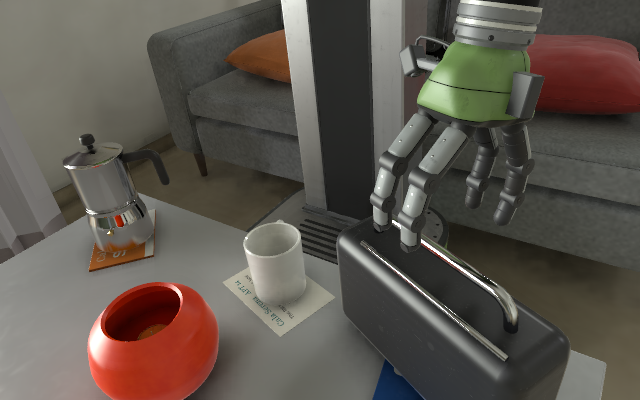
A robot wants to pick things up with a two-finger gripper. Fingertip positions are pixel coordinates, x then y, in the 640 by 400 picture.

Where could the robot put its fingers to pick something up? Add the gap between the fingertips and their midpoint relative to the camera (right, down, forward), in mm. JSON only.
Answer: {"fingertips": [[243, 262], [306, 249]], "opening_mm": 90, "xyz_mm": [-63, 79, 638]}

